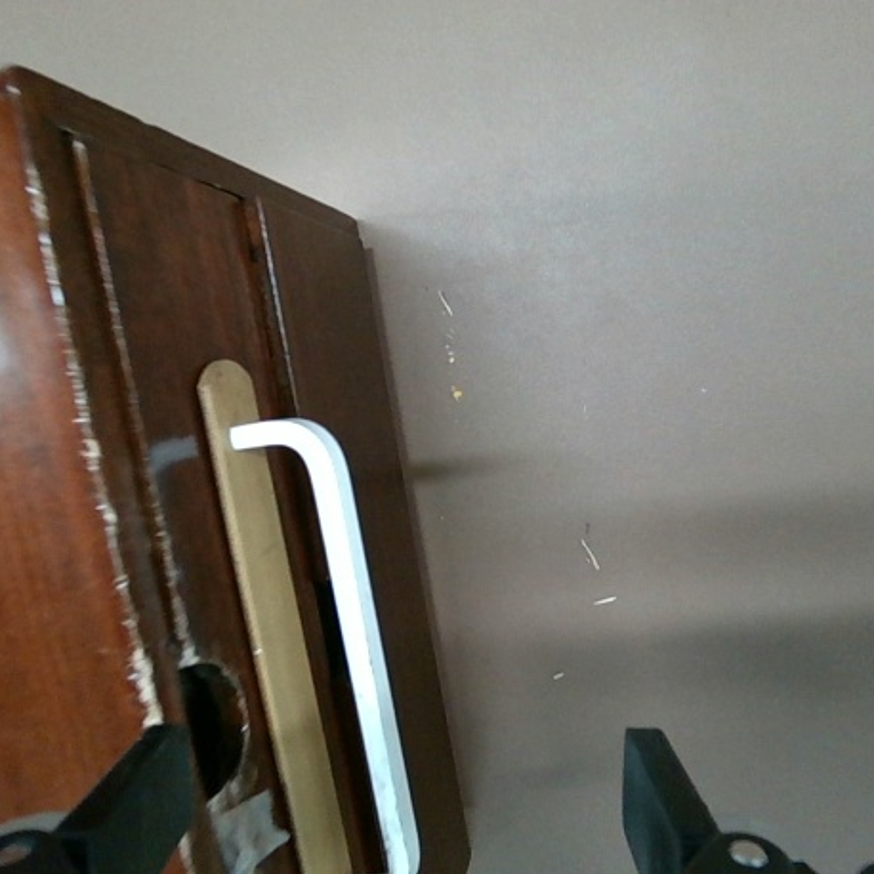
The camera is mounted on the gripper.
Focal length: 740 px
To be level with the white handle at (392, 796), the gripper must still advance 0.060 m.
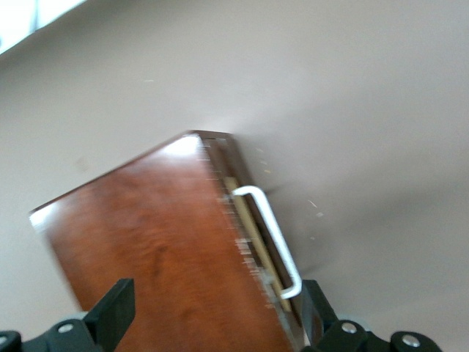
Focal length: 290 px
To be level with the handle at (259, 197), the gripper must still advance 0.220 m.
